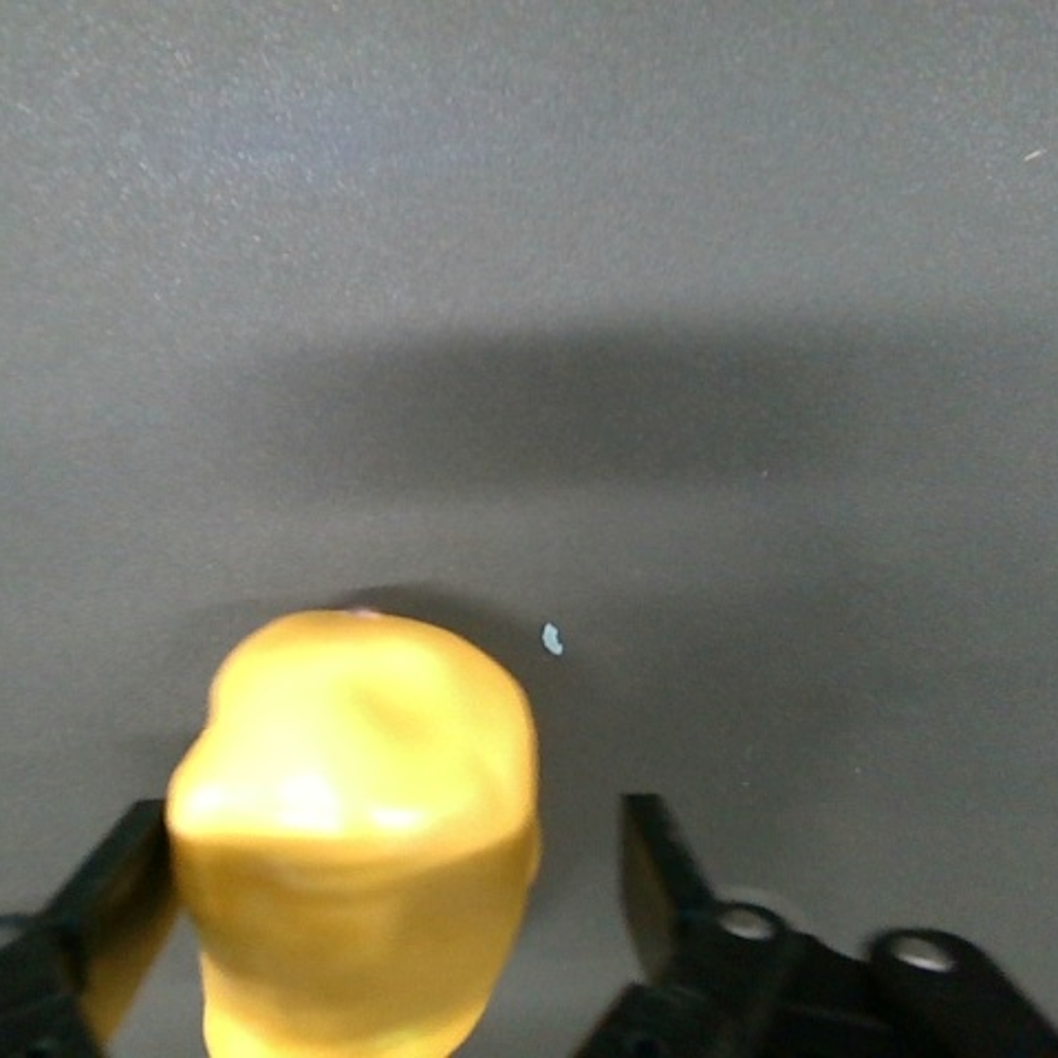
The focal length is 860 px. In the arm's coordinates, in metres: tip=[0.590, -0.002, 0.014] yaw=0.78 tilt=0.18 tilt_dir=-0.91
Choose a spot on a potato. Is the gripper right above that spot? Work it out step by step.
Potato: pixel (358, 827)
Going straight down, the gripper lands at: (402, 861)
Gap right in the picture ≈ -0.002 m
Gap up in the picture ≈ 0.033 m
Picture right, in the arm's axes = (cos(yaw), sin(yaw)) = (cos(0.78), sin(0.78)) = (0.711, 0.703)
Picture up, in the arm's axes = (-sin(yaw), cos(yaw)) = (-0.703, 0.711)
Move = gap right * picture right + gap up * picture up = -0.002 * (0.711, 0.703) + 0.033 * (-0.703, 0.711) = (-0.025, 0.022) m
New position = tip + move = (0.590, -0.002) + (-0.025, 0.022) = (0.565, 0.020) m
Length of the move = sqrt((-0.025)^2 + 0.022^2) = 0.033 m
Lined up (within 0.02 m)? 0.033 >= 0.02, so no
